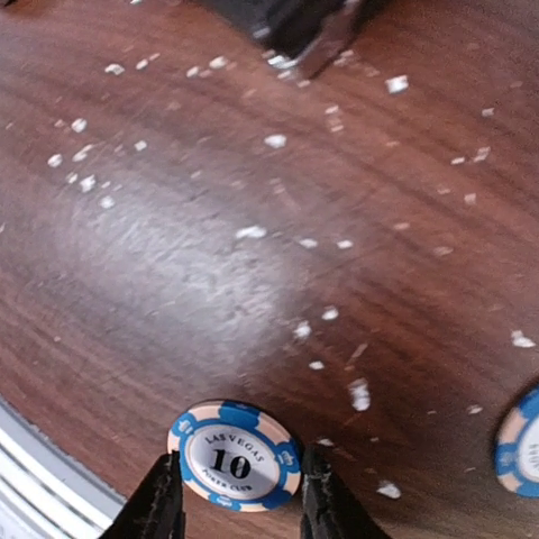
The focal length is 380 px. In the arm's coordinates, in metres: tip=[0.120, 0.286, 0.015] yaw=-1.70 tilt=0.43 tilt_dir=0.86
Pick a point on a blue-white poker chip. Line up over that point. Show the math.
Blue-white poker chip: pixel (240, 460)
Going straight down, the gripper lands at: (243, 467)
Gap right in the picture ~ 0.000 m
Gap up in the picture ~ 0.002 m
Picture right, in the arm's axes = (cos(yaw), sin(yaw)) = (cos(-1.70), sin(-1.70)) = (-0.129, -0.992)
Picture up, in the arm's axes = (-sin(yaw), cos(yaw)) = (0.992, -0.129)
Move = gap right * picture right + gap up * picture up = 0.000 * (-0.129, -0.992) + 0.002 * (0.992, -0.129) = (0.002, 0.000) m
Target = tip + move = (0.120, 0.286) + (0.002, 0.000) = (0.122, 0.286) m
Distance to move = sqrt(0.002**2 + 0.000**2) = 0.002 m
Lined up before the move (within 0.02 m)? 0.002 < 0.02, so yes
